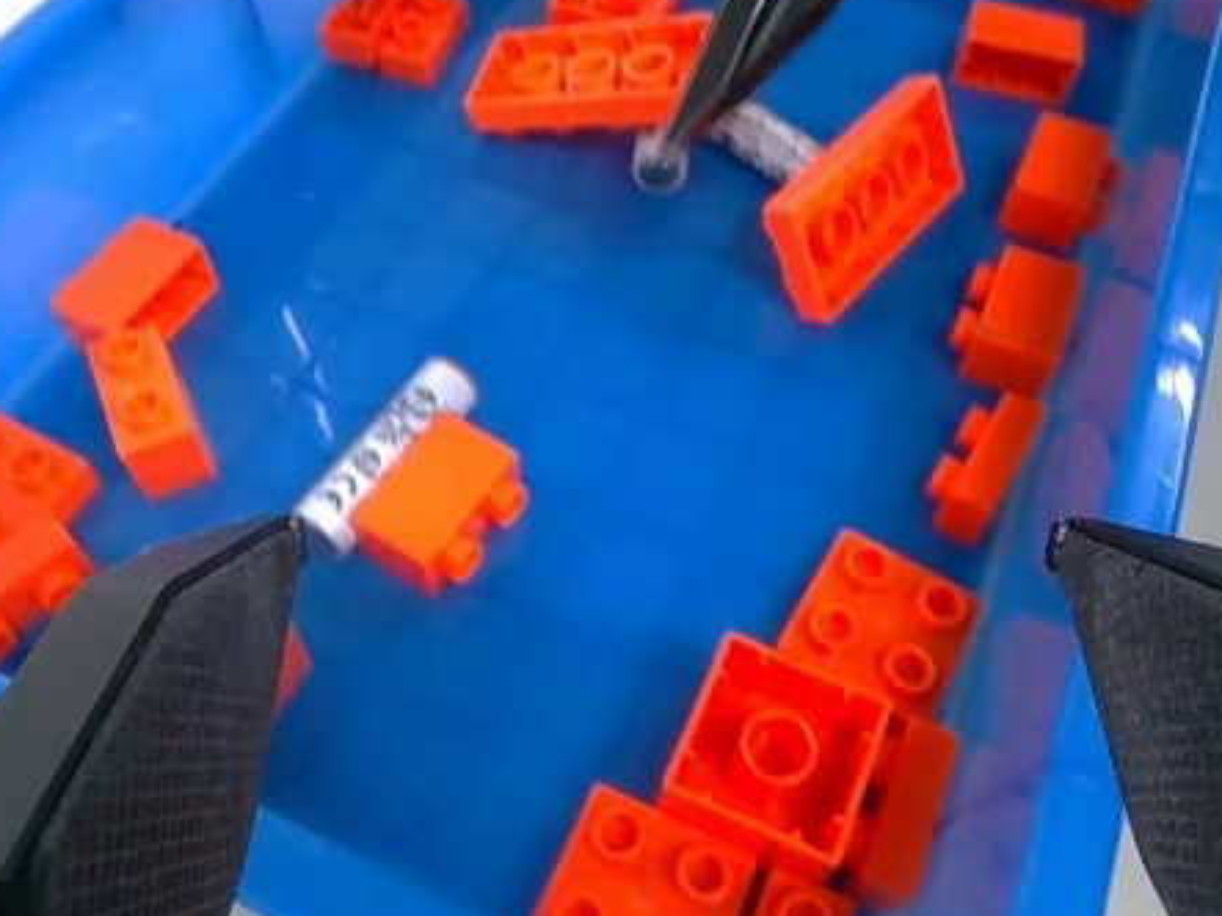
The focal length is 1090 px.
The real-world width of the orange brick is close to 31 mm.
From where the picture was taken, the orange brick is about 250 mm away.
